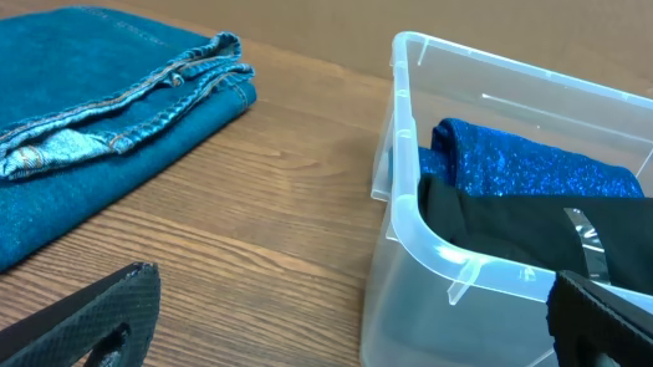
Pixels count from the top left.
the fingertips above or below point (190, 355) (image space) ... above
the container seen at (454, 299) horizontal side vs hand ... right
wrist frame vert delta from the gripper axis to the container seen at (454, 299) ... 5.8 cm down
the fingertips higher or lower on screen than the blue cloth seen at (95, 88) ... lower
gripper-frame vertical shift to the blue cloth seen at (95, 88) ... 3.5 cm down
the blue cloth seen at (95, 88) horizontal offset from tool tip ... 21.8 cm left
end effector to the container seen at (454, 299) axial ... 5.0 cm
